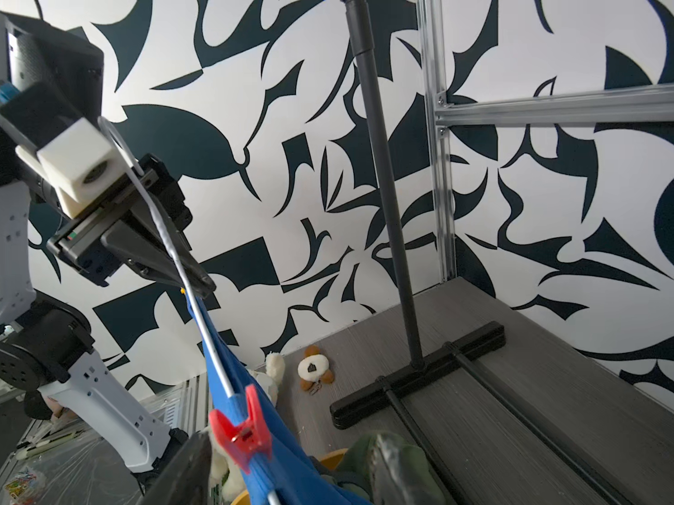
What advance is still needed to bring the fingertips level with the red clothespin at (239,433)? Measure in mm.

28 mm

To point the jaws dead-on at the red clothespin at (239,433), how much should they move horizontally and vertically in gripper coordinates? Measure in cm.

left by 2.7 cm, down by 3.1 cm

